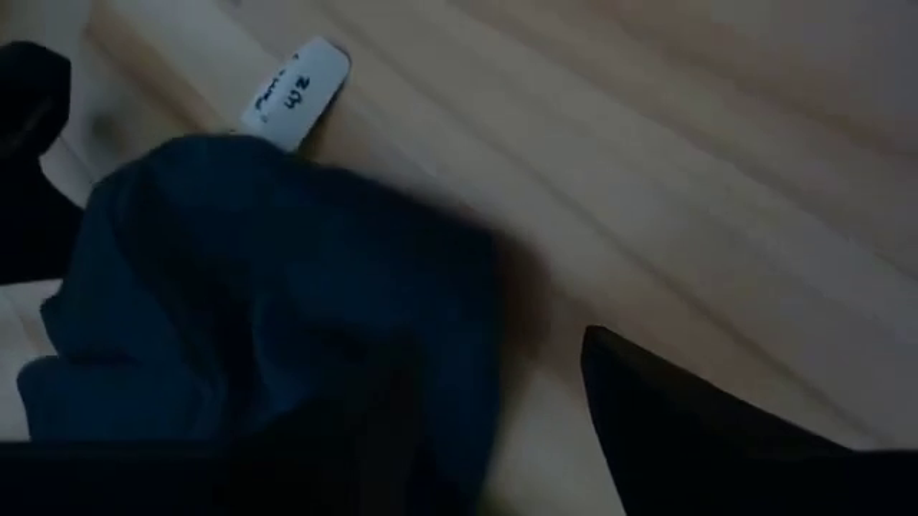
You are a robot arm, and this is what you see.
> If only the right half of the picture were kept, would the part of the dark cloth at pixel (x=227, y=244) be cropped out?
Yes.
> Which vertical edge of the picture, right or left, is nearest to the white tag at pixel (x=294, y=95)?
Left.
